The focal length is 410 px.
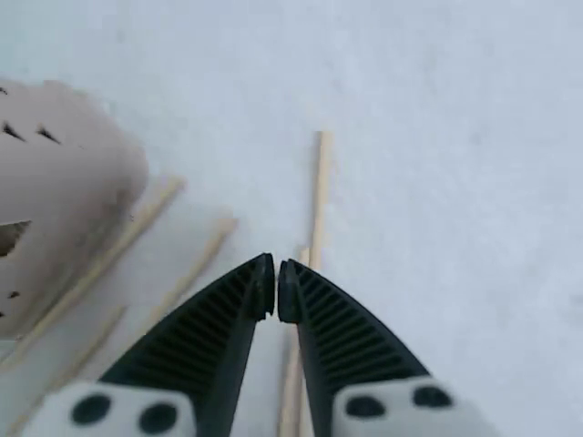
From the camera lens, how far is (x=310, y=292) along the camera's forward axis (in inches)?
4.66

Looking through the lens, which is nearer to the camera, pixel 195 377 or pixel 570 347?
pixel 195 377

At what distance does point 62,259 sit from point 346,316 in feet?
0.544

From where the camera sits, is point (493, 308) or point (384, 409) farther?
point (493, 308)

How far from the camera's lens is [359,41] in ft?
0.616

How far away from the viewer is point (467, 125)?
7.14 inches

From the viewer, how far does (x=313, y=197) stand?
0.203m

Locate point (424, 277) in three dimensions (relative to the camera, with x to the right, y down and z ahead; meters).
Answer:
(0.065, 0.030, 0.194)

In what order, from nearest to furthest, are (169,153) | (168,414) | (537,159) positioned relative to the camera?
(168,414), (537,159), (169,153)

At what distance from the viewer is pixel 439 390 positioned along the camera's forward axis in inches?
3.10

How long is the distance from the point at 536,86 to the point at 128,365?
182 mm

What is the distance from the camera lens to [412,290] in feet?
0.645

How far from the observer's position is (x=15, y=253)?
6.70 inches

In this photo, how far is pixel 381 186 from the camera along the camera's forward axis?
0.637 ft

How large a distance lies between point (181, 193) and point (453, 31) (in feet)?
0.493

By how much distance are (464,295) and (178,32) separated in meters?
0.188

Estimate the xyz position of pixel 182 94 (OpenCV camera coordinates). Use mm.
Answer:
(-53, -61, 213)

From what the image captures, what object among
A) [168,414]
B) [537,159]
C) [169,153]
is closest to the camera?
[168,414]

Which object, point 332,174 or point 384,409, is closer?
point 384,409

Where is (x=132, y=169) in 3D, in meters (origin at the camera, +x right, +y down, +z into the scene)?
(-0.078, -0.022, 0.210)

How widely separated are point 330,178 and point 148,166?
0.324ft

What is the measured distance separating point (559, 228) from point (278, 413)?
0.164 m

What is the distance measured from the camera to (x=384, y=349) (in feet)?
0.304
